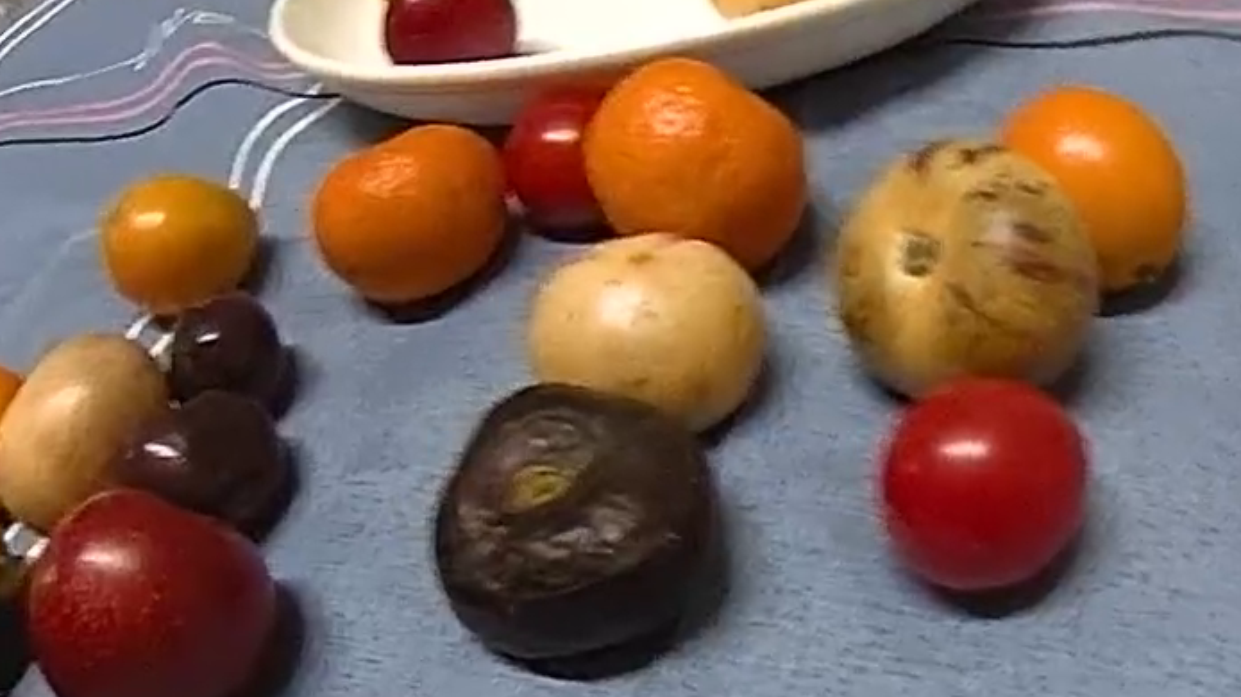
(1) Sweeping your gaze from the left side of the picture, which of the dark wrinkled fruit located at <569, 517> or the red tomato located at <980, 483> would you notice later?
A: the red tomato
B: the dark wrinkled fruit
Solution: A
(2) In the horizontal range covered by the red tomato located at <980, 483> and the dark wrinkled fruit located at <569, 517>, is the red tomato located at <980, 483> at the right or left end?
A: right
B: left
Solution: A
